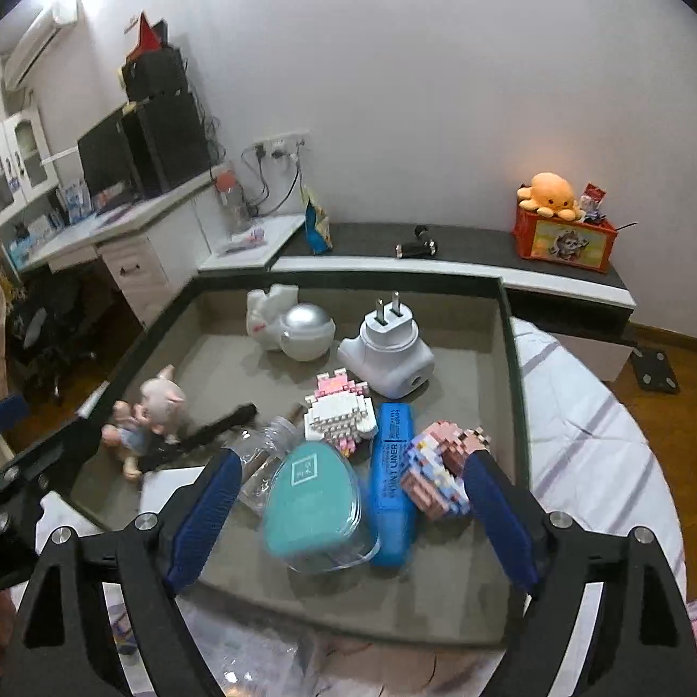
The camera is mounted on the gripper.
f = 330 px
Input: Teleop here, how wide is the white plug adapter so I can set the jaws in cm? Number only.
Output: 5.1
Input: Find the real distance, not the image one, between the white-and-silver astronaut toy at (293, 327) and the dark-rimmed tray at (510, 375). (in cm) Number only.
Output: 15.0
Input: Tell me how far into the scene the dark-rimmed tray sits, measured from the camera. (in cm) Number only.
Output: 17.7
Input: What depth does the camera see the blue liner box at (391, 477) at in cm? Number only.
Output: 17.3
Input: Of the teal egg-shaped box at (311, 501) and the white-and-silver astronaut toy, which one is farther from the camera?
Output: white-and-silver astronaut toy
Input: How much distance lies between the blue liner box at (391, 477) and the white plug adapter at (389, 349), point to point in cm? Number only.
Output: 7.6
